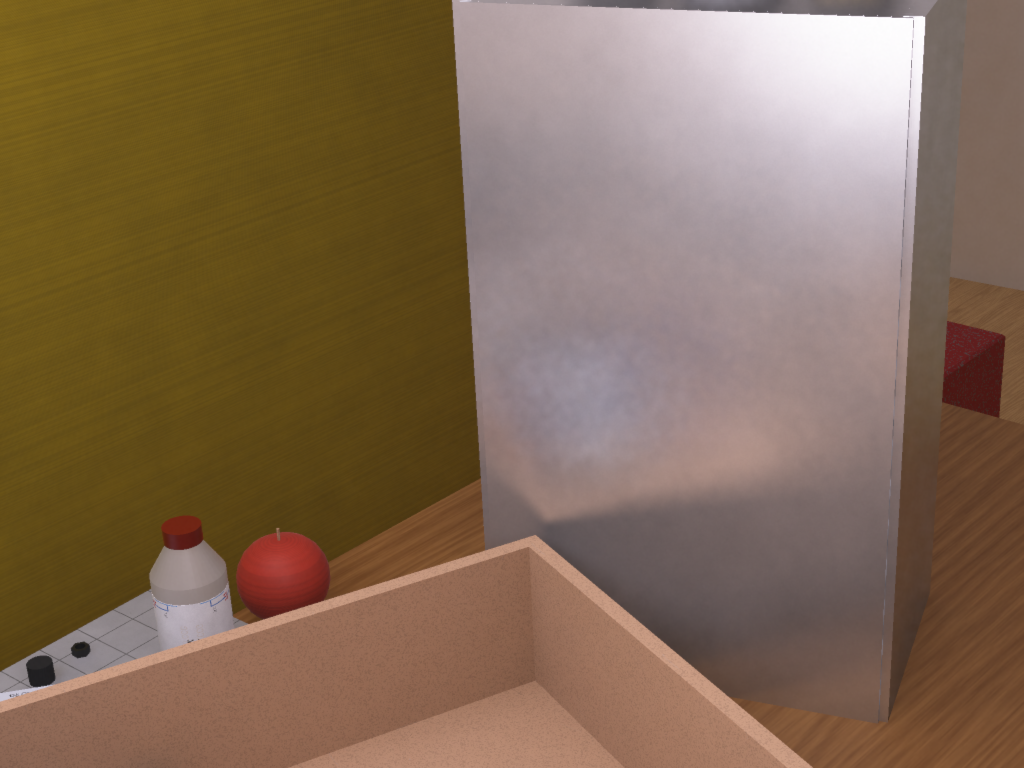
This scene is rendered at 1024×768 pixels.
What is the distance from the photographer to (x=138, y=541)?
5.864 ft

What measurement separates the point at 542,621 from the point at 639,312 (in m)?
0.251

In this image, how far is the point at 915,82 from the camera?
1.053m

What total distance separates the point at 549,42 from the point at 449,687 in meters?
0.476

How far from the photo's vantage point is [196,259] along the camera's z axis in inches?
69.06

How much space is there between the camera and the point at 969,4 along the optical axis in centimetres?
377.0

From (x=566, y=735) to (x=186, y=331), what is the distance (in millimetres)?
713

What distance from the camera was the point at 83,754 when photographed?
3.738ft

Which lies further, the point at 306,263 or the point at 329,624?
the point at 306,263

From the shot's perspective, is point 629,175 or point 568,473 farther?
point 568,473

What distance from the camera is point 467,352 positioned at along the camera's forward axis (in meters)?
2.112

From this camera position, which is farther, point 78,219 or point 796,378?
point 78,219

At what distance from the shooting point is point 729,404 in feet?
3.890

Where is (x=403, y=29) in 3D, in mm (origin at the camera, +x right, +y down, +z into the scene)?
(-120, -391, 1896)

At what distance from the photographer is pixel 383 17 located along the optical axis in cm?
186.9

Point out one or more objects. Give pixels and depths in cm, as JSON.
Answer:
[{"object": "nut", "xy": [80, 649], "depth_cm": 137.1}]

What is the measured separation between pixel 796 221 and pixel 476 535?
1.716 ft

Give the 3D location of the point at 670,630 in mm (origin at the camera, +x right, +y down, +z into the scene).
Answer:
(118, 183, 1280)
